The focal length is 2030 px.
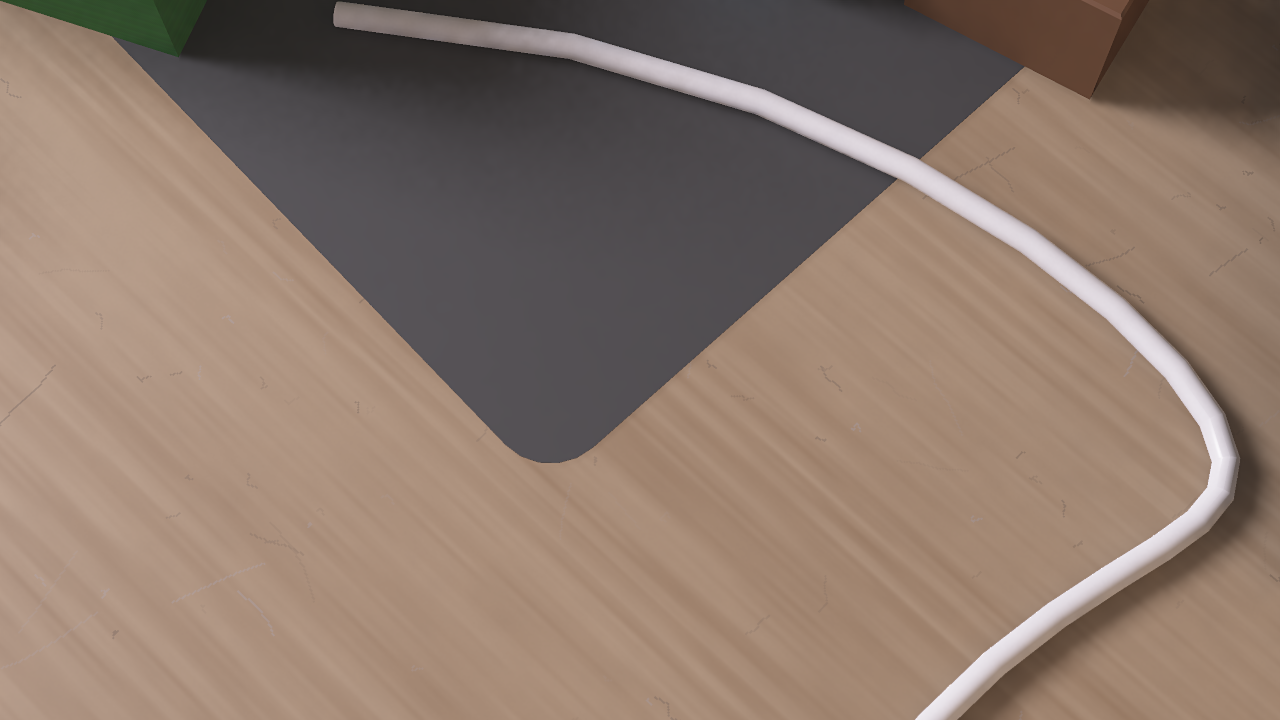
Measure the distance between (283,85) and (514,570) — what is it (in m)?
0.130

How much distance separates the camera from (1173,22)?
1.561 ft

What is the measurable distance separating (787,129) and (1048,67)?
0.062m

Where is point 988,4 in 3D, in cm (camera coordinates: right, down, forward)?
(7.9, -8.0, 45.8)

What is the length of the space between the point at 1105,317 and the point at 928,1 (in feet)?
0.280

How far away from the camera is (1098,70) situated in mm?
456

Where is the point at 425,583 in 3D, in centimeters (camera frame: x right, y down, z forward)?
(-4.5, 4.7, 42.9)

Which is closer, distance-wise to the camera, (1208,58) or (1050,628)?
(1050,628)

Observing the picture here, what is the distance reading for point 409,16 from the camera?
0.472 meters

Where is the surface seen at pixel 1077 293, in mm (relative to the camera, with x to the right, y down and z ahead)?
(97, -15, 447)

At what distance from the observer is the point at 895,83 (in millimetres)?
471

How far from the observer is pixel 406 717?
41.8 centimetres

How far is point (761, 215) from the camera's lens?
45.9cm

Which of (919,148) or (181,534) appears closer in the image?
(181,534)

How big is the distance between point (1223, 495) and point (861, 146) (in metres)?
0.110

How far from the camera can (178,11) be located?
46.7 cm

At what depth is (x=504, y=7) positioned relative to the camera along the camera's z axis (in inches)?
18.86

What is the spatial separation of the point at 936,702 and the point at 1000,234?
0.107 metres

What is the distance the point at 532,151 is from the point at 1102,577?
0.159 metres

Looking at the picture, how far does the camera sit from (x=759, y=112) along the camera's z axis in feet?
1.523

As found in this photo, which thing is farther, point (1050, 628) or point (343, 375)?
point (343, 375)
